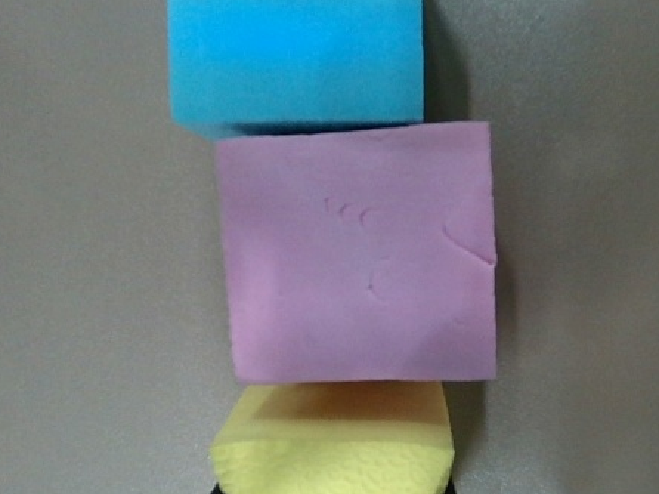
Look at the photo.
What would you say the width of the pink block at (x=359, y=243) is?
64 mm
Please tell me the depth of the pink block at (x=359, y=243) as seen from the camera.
134 mm
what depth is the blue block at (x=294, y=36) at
129 mm
